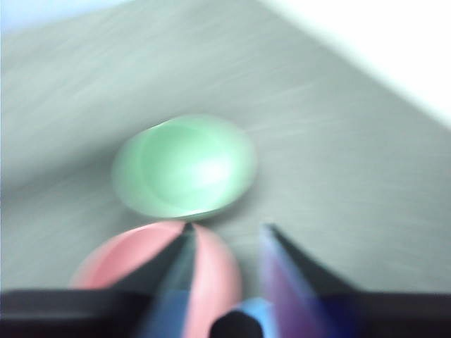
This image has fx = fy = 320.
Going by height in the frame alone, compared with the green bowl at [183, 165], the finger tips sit lower.
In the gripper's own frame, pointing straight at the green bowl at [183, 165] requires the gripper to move down.
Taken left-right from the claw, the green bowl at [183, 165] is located 67 millimetres to the left.
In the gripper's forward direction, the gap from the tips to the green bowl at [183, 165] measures 310 millimetres.
